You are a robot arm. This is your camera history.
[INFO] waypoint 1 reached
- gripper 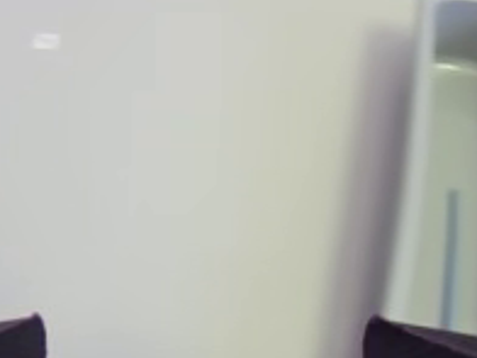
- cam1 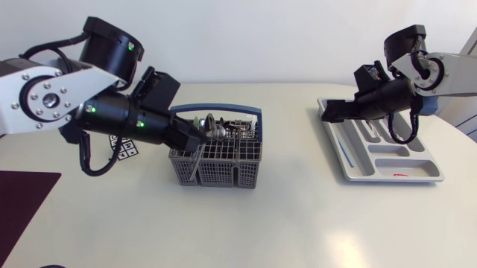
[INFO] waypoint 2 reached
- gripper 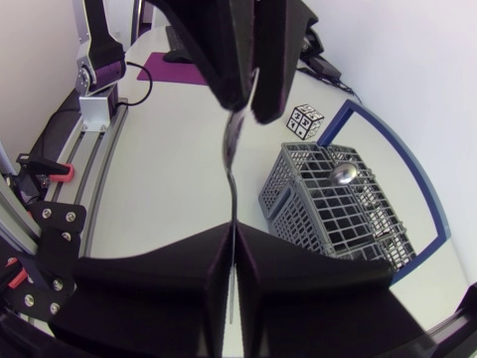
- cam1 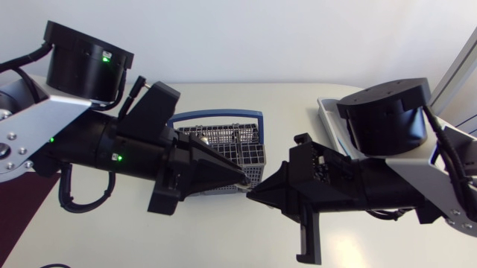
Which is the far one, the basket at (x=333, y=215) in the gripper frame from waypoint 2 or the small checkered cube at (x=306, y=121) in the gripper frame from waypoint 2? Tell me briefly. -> Farther: the small checkered cube
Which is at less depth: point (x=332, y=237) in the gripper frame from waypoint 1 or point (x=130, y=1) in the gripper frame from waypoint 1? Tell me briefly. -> Point (x=332, y=237) in the gripper frame from waypoint 1, I think.
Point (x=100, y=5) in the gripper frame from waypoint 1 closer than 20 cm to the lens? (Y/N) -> N
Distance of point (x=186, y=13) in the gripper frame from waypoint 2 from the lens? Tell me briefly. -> Looks like 6.4 cm.
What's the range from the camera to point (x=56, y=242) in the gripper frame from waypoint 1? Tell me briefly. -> I'd say 30.2 cm.
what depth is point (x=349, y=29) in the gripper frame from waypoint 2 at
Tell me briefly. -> I'd estimate 87.3 cm.
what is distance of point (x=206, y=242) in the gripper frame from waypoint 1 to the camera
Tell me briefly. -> About 30.0 cm from the camera.
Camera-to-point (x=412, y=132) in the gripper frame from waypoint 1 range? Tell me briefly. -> I'd say 26.6 cm.
